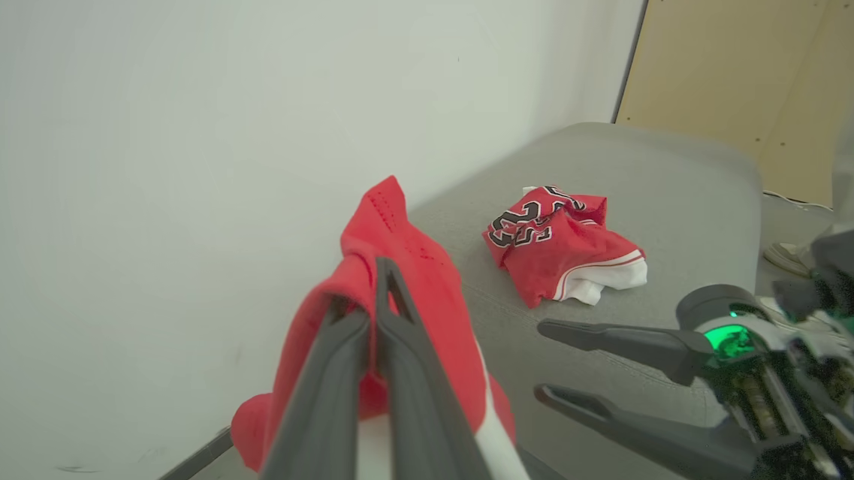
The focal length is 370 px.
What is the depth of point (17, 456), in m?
0.414
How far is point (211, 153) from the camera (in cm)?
46.7
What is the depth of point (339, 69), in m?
0.558
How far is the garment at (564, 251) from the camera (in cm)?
47.2
